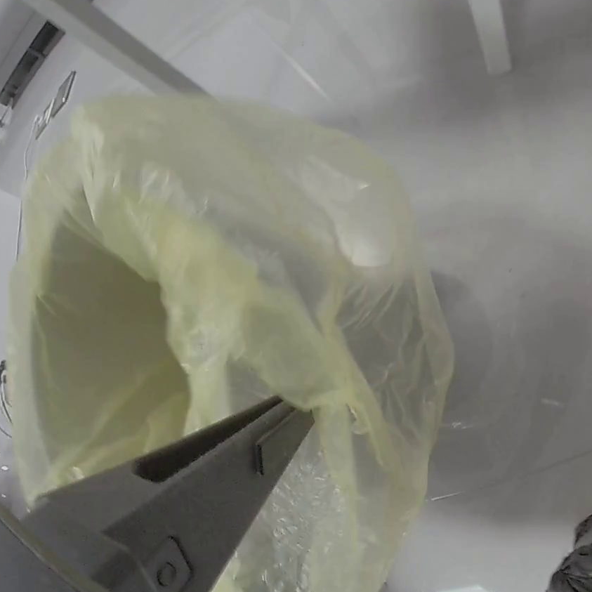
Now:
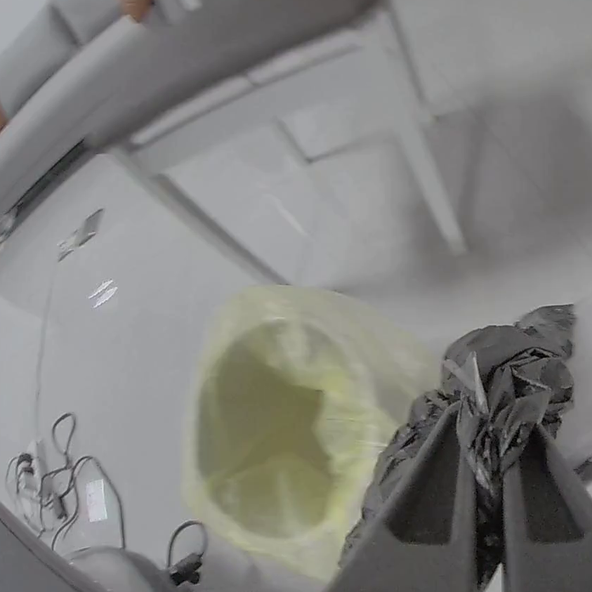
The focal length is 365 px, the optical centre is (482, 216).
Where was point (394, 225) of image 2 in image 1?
[400, 32]
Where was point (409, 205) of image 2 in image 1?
[425, 5]
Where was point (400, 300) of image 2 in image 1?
[401, 138]
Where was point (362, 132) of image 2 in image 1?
out of view
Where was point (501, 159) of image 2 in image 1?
out of view
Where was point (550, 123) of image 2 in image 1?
out of view
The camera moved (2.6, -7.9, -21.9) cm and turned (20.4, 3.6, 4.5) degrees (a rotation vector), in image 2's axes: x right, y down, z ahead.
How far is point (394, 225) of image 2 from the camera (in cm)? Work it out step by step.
Same point in image 1: (400, 32)
Lens distortion: too large to triangulate
Depth by eye ≈ 68.9 cm
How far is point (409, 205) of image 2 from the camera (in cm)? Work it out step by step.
Same point in image 1: (425, 5)
Lens distortion: too large to triangulate
Depth by eye ≈ 71.3 cm
